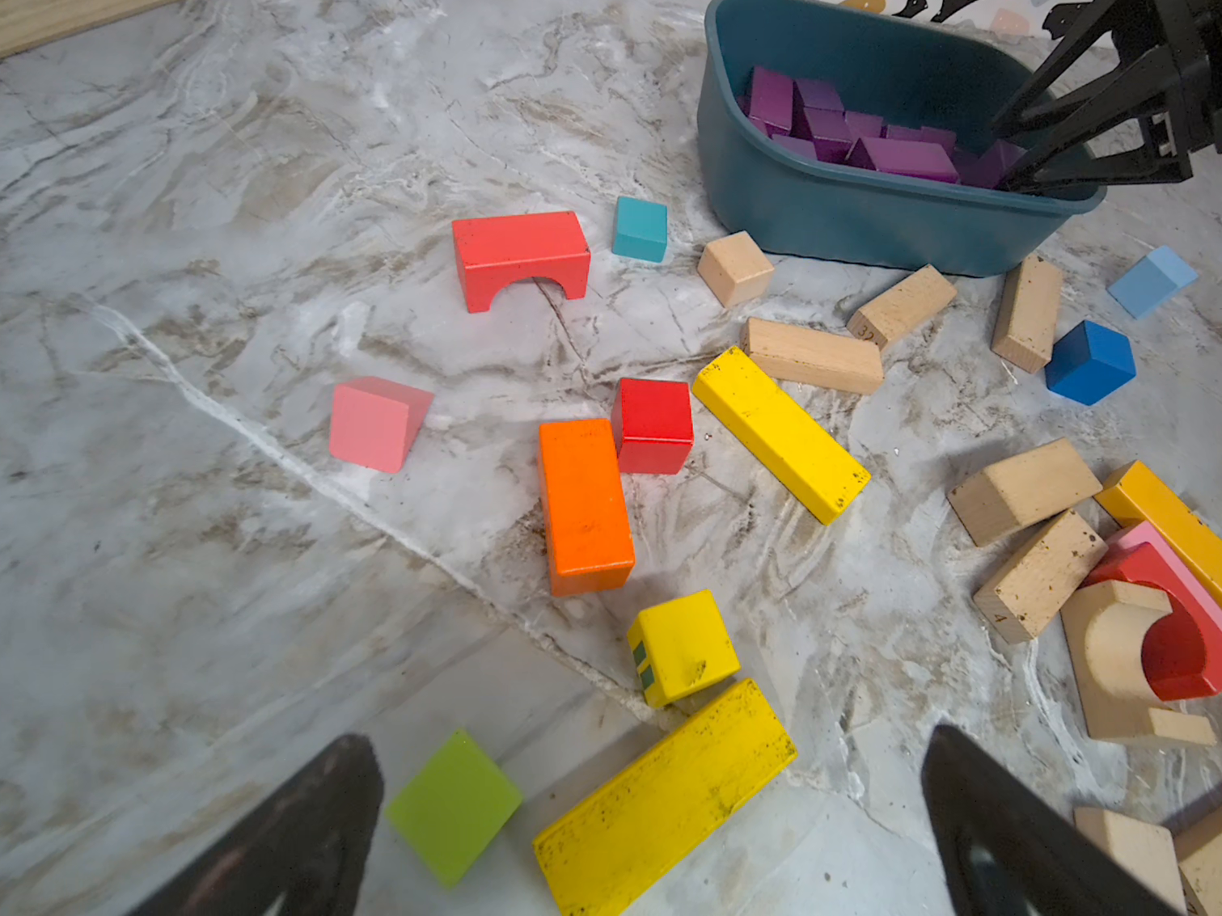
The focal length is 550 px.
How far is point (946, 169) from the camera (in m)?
0.324
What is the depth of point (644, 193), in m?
0.322
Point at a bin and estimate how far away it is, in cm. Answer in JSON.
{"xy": [852, 208], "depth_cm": 29.4}
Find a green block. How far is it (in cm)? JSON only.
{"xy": [456, 802], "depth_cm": 16.6}
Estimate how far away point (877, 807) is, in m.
0.201
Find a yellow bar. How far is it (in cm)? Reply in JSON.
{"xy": [666, 794], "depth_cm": 17.5}
